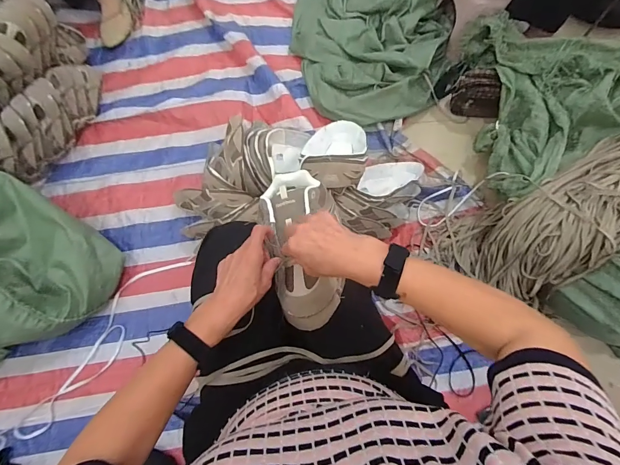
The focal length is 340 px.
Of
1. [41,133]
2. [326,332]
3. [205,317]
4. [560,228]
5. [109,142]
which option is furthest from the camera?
[109,142]

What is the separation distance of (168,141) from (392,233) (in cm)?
71.8

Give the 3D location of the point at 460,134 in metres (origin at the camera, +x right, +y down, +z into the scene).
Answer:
(0.457, -0.298, 1.033)

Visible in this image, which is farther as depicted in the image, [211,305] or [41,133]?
[41,133]

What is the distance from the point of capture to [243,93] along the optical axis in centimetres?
106.7

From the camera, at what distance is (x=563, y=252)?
0.693 meters

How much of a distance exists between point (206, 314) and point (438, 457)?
0.302 metres

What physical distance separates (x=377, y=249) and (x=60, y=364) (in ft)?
2.756

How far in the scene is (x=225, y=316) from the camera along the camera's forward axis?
17.35 inches

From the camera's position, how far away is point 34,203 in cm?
82.0

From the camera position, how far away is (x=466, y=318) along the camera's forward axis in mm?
370

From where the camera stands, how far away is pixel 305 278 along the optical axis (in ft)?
1.660

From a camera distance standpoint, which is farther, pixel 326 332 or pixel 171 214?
pixel 171 214

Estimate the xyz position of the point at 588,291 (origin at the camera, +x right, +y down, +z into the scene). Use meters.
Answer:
(0.566, 0.119, 0.690)

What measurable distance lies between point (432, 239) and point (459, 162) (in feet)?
0.867

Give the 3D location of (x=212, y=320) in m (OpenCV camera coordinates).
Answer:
(-0.125, 0.113, 0.434)

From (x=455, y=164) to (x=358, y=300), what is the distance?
2.018ft

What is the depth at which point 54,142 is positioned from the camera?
92.9cm

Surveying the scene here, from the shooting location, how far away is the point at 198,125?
103.6cm

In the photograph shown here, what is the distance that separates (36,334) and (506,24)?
53.55 inches

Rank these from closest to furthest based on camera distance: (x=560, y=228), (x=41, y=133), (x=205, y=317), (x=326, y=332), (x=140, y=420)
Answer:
(x=140, y=420) < (x=205, y=317) < (x=326, y=332) < (x=560, y=228) < (x=41, y=133)

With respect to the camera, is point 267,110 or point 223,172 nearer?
point 223,172

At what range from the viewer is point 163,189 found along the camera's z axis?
980 mm
